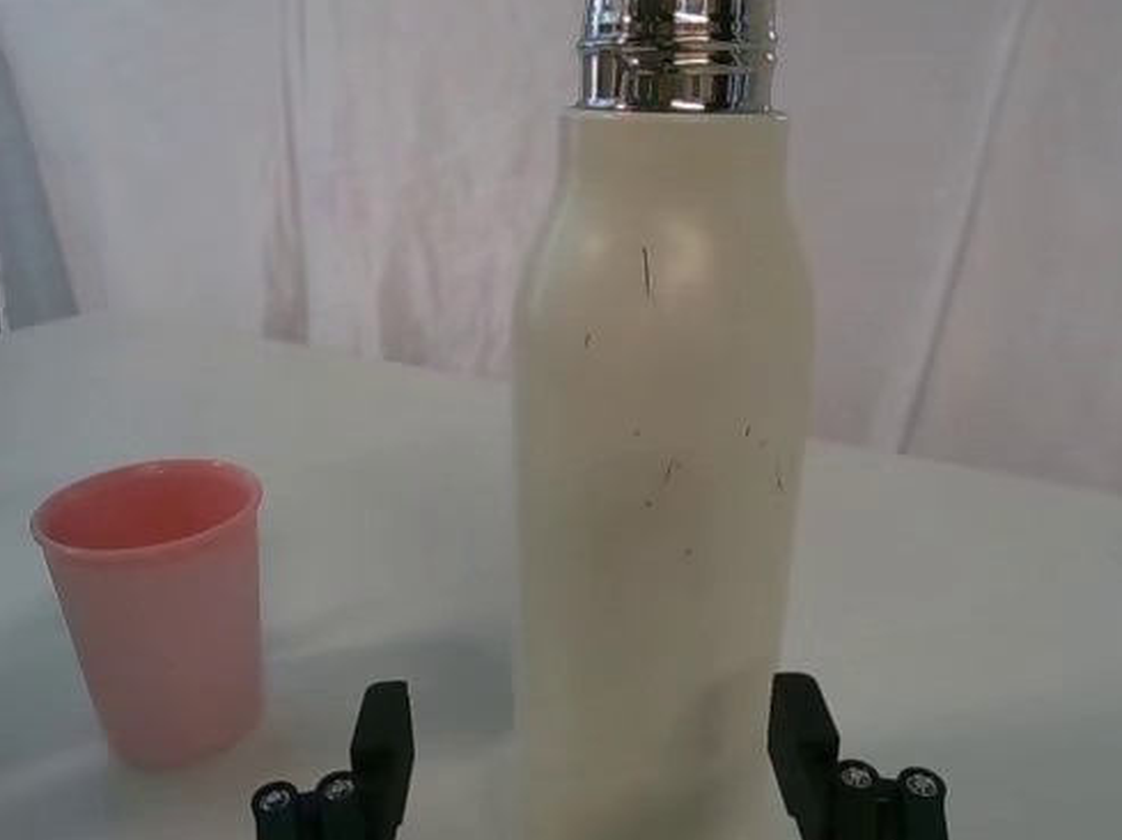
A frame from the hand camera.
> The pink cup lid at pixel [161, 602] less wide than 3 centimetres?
No.
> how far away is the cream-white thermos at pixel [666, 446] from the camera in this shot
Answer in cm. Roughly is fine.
Approximately 18 centimetres.
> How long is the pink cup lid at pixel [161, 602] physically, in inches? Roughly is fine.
Approximately 4 inches.
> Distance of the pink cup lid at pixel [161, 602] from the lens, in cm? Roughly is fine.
Approximately 26 centimetres.
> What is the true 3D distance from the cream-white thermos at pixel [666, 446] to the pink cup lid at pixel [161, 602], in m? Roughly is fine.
Approximately 0.17 metres.
